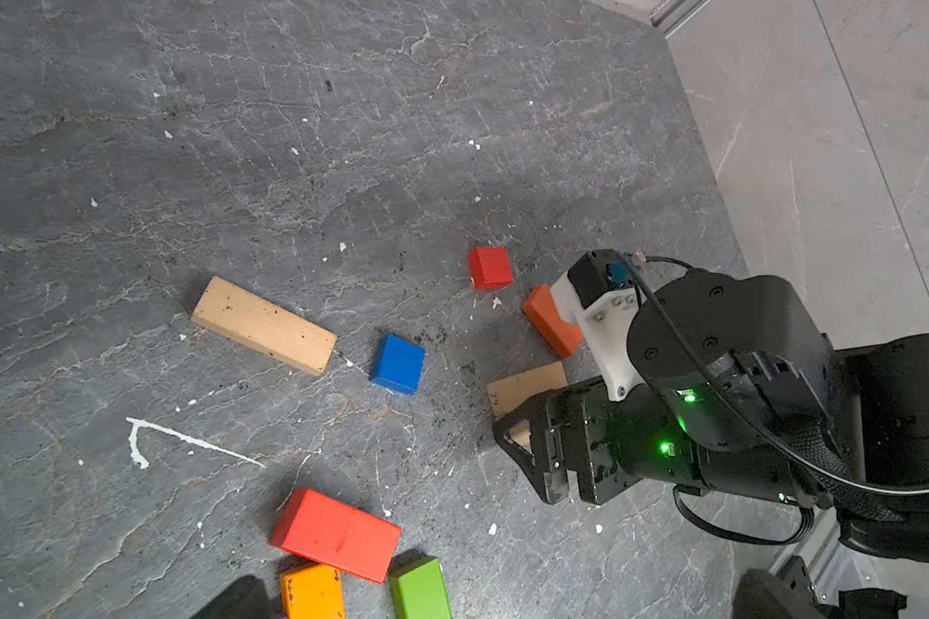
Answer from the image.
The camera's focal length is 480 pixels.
**Question:** Is the separation between the red cube at (491, 267) and the tool tip below 53 centimeters? Return a boolean.
**Answer:** True

